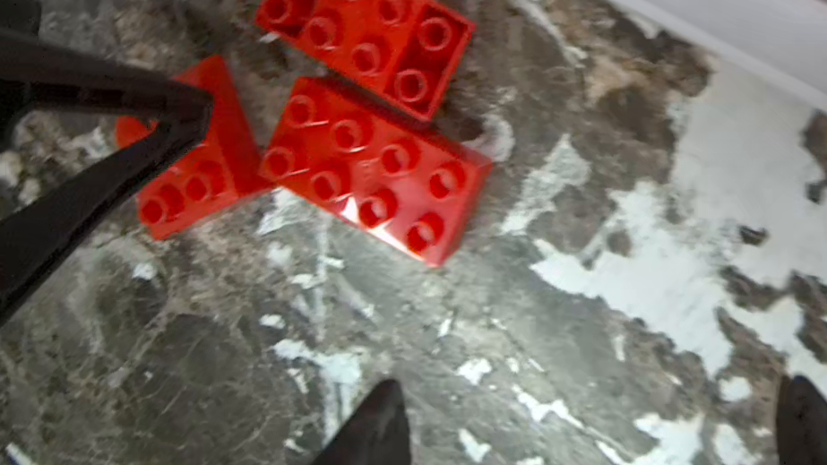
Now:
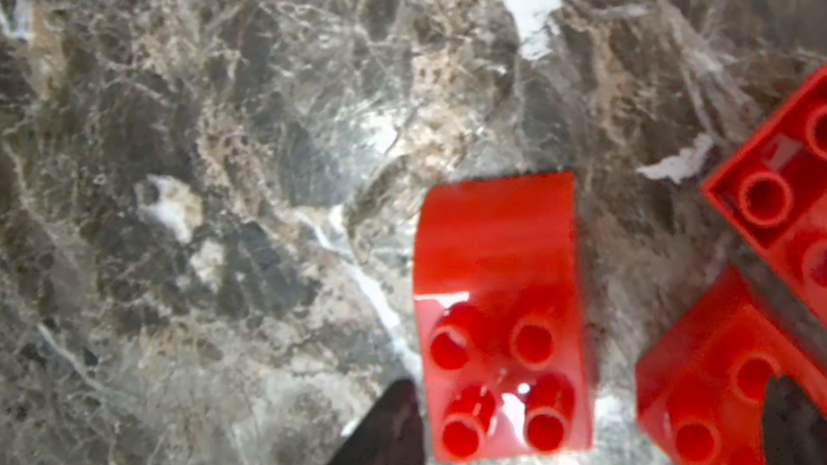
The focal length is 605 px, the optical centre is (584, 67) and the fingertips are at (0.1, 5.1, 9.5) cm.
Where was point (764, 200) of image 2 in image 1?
[274, 8]
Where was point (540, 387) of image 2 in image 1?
[201, 172]
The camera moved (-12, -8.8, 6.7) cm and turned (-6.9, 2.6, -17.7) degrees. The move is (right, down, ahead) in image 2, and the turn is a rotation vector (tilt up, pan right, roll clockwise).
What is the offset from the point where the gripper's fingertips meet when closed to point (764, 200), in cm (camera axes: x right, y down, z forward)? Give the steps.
In image 1: (274, 8)
Lens distortion: small
Corrected for the turn = (274, 8) rotated by (6.9, -2.6, 17.7) degrees = (275, -170)
Shift in x = 275 − 764 = -489 px
Pixels from centre = 275 − 584 = -309 px
Depth = (focal length × move right − pixels from centre × move ahead) ÷ shift = (605 × (-12) − (-309) × 6.7) ÷ (-489) = (-7260 − (-2070.3)) ÷ (-489) = -5189.7 ÷ (-489) = 10.6 cm
Right of the camera = (x − centre x) × depth ÷ focal length = (764 − 584) × 10.6 ÷ 605 = 3.2 cm
Down from the camera = (y − centre y) × depth ÷ focal length = (200 − 67) × 10.6 ÷ 605 = 2.3 cm
Offset = (right, down, depth) − fingertips = (3.2, 2.3, 10.6) − (0.1, 5.1, 9.5) = (3.1, -2.8, 1.1) cm
Would the fingertips close on that exact spot? no
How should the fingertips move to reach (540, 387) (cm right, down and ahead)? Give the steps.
In image 1: (201, 172)
Lens distortion: small
Corrected for the turn = (201, 172) rotated by (6.9, -2.6, 17.7) degrees = (159, -27)
Shift in y = -27 − 387 = -414 px
Pixels from centre = -27 − 67 = -94 px
Depth = (focal length × move down − pixels from centre × move ahead) ÷ shift = (605 × (-8.8) − (-94) × 6.7) ÷ (-414) = (-5324 − (-629.8)) ÷ (-414) = -4694.2 ÷ (-414) = 11.3 cm
Right of the camera ≈ -0.8 cm
Down from the camera ≈ 5.6 cm
Offset = (right, down, depth) − fingertips = (-0.8, 5.6, 11.3) − (0.1, 5.1, 9.5) = (-0.9, 0.5, 1.8) cm
Would the fingertips close on that exact spot? maybe
